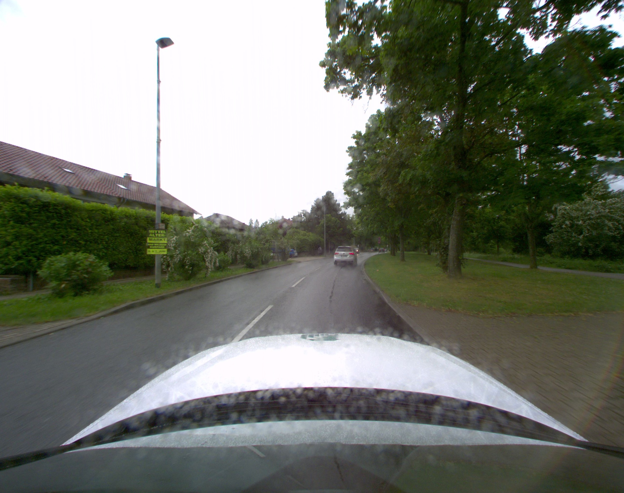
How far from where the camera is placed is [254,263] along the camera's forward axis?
15.8m

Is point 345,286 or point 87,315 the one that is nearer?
point 87,315

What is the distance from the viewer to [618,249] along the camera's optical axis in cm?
1791

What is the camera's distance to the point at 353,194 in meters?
20.9

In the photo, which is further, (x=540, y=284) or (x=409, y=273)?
(x=409, y=273)

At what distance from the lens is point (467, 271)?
1172 cm

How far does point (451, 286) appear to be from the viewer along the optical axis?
26.0ft

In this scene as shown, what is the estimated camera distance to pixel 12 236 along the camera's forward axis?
300 inches

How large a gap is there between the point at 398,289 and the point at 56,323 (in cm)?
803

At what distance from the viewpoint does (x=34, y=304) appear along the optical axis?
539cm

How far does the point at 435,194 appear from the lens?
10233 mm

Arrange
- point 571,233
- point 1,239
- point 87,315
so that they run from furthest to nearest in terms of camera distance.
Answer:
1. point 571,233
2. point 1,239
3. point 87,315

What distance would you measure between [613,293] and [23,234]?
18.6m

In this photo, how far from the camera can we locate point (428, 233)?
28979 millimetres

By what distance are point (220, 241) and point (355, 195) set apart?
39.4 ft

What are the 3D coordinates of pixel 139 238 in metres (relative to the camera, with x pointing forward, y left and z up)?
(11.48, 8.68, 0.33)

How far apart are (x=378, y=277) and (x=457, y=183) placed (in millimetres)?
4950

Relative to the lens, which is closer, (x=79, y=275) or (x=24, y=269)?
(x=79, y=275)

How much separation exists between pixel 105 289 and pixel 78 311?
2309mm

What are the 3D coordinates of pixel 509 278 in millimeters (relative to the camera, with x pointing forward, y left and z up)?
(9507, -7869, -1336)

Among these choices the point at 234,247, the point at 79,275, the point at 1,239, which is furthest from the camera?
the point at 234,247

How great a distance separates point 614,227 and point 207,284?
28175 millimetres

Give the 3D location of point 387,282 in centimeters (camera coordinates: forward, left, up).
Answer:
(939, -287, -148)
